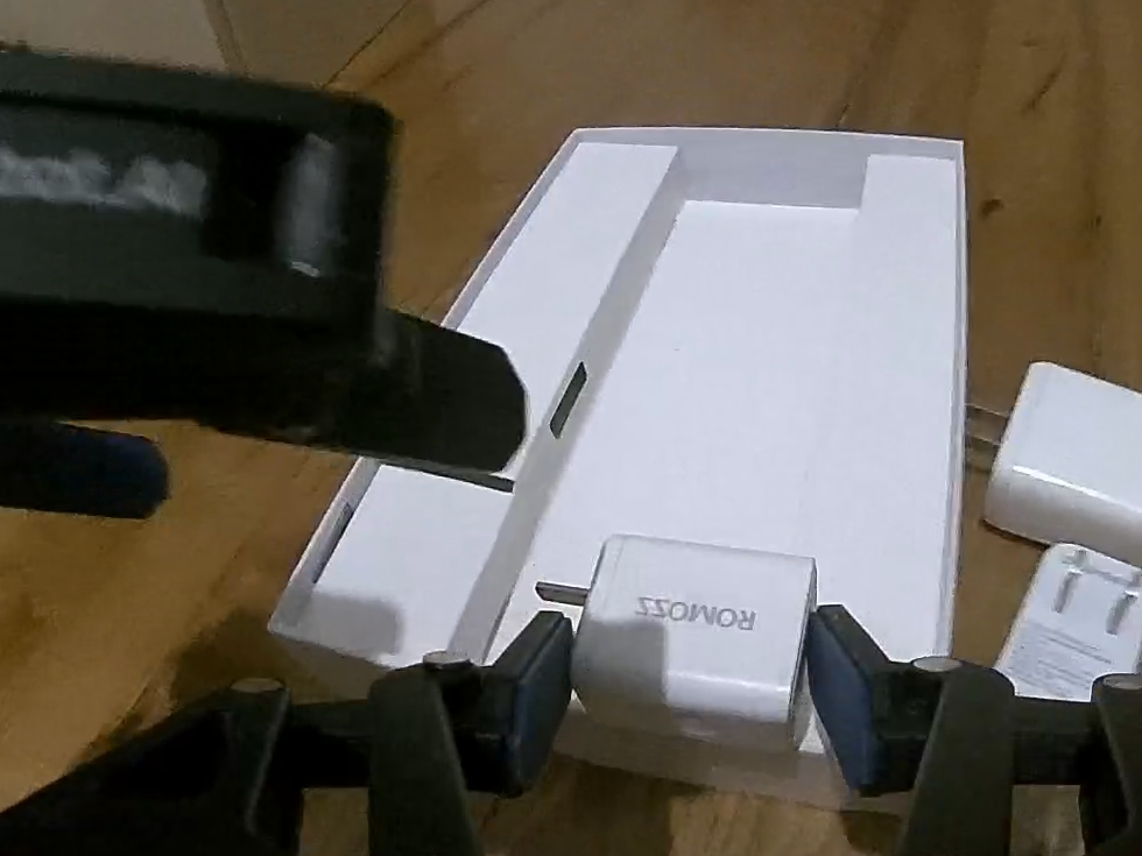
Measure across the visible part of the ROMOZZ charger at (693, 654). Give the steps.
True size ≈ 3.3 cm
Edge pixels: (683, 738), (708, 545)
Size in pixels = √((708 - 683)² + (738 - 545)²) = 195 px
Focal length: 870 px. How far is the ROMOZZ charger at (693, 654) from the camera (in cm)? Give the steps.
Distance from the camera = focal length · true size / size in pixels = 870 · 3.3 / 195 = 14.7 cm
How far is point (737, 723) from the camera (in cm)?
13.7
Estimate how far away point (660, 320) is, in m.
0.32
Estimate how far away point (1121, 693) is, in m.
0.09
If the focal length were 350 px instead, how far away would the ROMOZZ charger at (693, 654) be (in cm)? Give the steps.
Distance from the camera = focal length · true size / size in pixels = 350 · 3.3 / 195 = 5.9 cm
